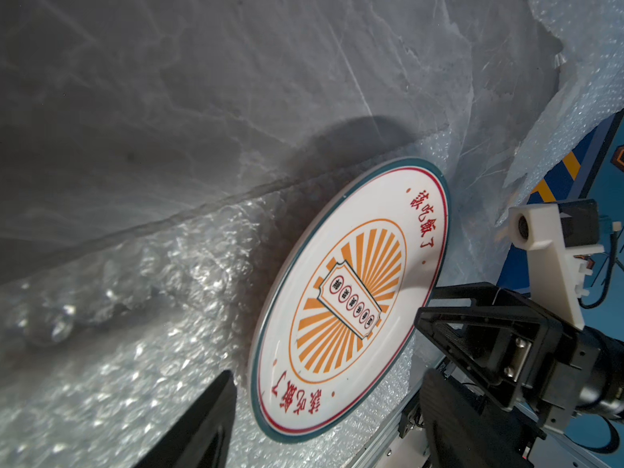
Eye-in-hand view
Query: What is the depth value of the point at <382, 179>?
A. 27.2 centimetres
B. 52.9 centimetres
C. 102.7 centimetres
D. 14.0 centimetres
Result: D
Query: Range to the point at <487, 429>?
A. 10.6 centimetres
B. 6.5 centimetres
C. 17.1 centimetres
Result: B
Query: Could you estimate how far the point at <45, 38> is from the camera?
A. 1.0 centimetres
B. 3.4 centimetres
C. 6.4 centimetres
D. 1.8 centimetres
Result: C
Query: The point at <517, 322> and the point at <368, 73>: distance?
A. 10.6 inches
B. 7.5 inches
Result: B
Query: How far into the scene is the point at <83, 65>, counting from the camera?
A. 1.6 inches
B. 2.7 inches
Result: B
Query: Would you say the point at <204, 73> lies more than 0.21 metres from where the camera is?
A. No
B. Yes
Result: A
